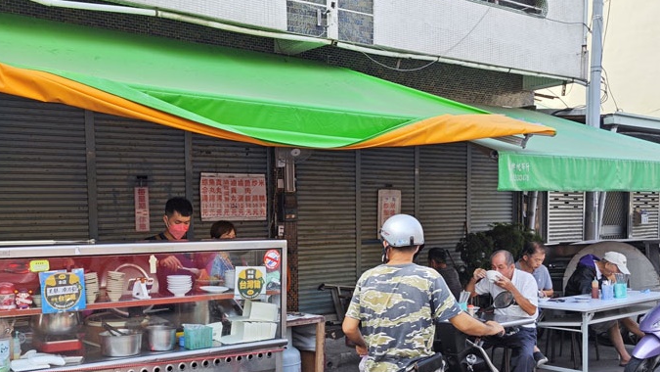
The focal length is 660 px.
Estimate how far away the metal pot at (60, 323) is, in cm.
429.3
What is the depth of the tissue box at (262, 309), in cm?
508.2
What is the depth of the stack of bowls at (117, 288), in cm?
446.1
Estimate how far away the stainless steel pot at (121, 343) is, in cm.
447.7
